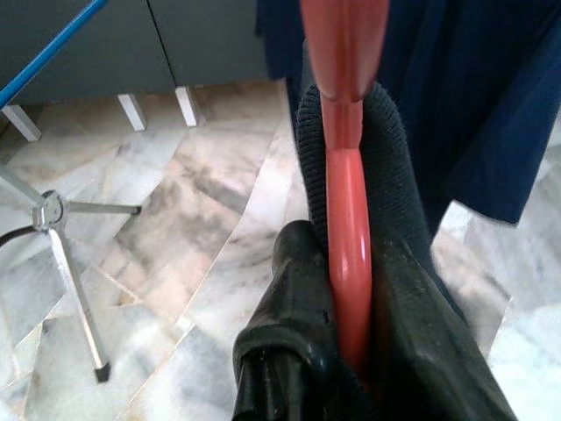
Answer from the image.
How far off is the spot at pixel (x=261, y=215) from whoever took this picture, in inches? approximately 39.7 inches
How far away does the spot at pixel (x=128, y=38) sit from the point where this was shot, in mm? approximately 923 millimetres
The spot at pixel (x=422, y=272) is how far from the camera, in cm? approximately 6.9 centimetres
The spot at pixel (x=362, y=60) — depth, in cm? approximately 6.1 centimetres
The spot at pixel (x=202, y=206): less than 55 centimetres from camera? nope
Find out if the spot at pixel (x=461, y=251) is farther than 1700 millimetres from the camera nope
